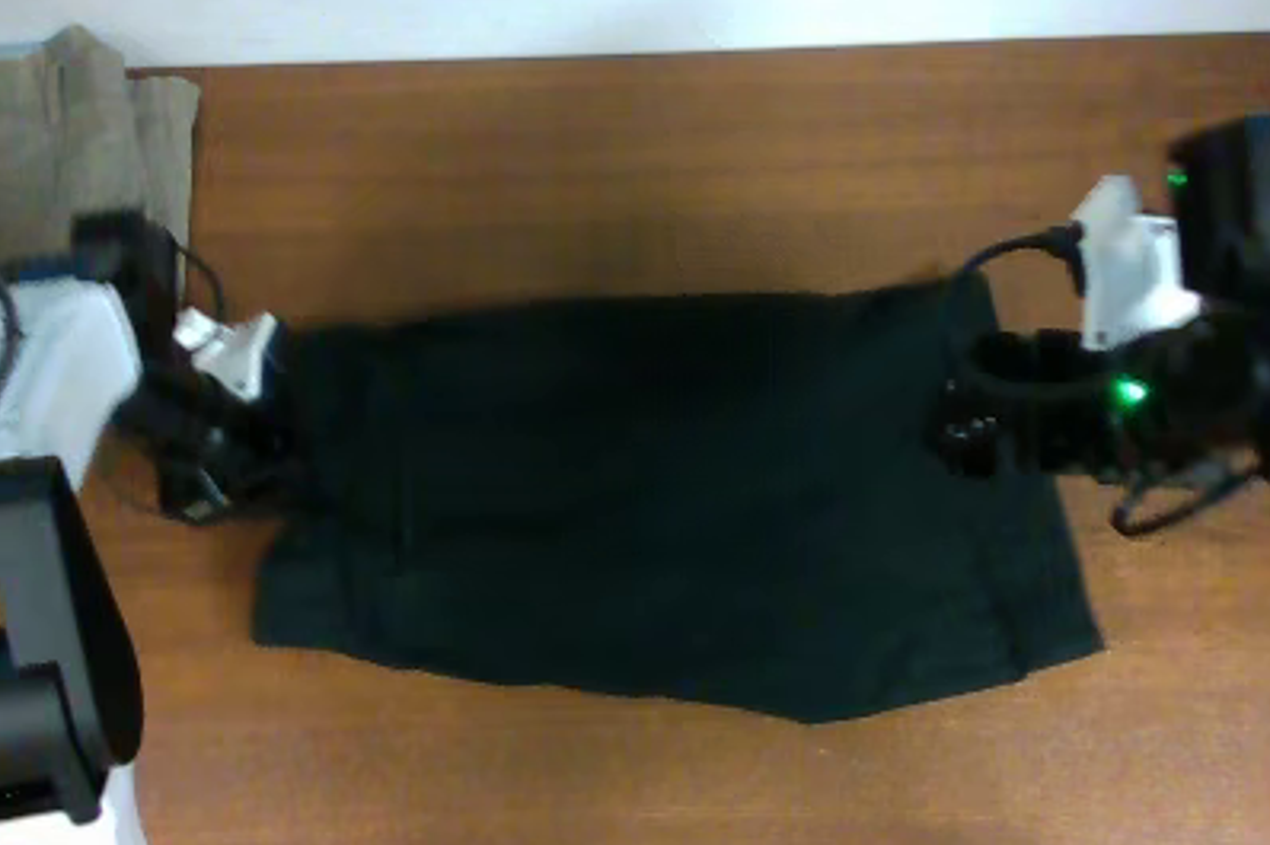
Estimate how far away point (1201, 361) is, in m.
0.576
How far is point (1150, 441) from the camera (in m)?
0.615
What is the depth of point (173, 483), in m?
0.880
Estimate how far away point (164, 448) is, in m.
0.826
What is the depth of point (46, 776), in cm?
55.0
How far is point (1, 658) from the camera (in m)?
0.546
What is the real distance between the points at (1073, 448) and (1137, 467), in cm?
3.1
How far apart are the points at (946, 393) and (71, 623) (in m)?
0.405
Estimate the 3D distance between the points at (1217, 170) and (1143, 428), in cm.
11.1
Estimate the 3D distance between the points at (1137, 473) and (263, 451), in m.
0.486
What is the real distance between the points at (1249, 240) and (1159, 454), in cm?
10.7
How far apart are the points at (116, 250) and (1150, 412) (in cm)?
49.2
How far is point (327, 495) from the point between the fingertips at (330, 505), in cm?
1.1
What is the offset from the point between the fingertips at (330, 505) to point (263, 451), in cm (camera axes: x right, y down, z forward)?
-1.9, -3.3, -9.6
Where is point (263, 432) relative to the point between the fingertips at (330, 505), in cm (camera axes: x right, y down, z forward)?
-2.1, -4.4, -9.1
